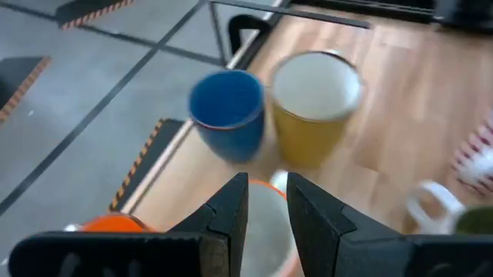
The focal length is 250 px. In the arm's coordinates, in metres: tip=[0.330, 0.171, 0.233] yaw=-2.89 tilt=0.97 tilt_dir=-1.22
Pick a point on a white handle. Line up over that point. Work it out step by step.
White handle: at (452, 205)
Spot straight below the gripper: (280, 241)
Gap right in the picture ≈ 0.171 m
Gap up in the picture ≈ 0.042 m
Picture right, in the arm's axes = (cos(yaw), sin(yaw)) = (cos(-2.89), sin(-2.89)) = (-0.969, -0.249)
Picture up, in the arm's axes = (-sin(yaw), cos(yaw)) = (0.249, -0.969)
Move = gap right × picture right + gap up × picture up = 0.171 × (-0.969, -0.249) + 0.042 × (0.249, -0.969) = (-0.155, -0.083) m
Target = tip + move = (0.330, 0.171) + (-0.155, -0.083) = (0.175, 0.088) m
Length of the move = √((-0.155)² + (-0.083)²) = 0.176 m
Lined up before the move (within 0.02 m)? 0.176 ≥ 0.02, so no
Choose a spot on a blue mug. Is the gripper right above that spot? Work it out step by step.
Blue mug: at (226, 97)
Spot straight below the gripper: (280, 241)
Gap right in the picture ≈ -0.052 m
Gap up in the picture ≈ 0.170 m
Picture right, in the arm's axes = (cos(yaw), sin(yaw)) = (cos(-2.89), sin(-2.89)) = (-0.969, -0.249)
Picture up, in the arm's axes = (-sin(yaw), cos(yaw)) = (0.249, -0.969)
Move = gap right × picture right + gap up × picture up = -0.052 × (-0.969, -0.249) + 0.170 × (0.249, -0.969) = (0.093, -0.152) m
Target = tip + move = (0.330, 0.171) + (0.093, -0.152) = (0.423, 0.019) m
Length of the move = √(0.093² + (-0.152)²) = 0.178 m
Lined up (within 0.02 m)? 0.178 ≥ 0.02, so no
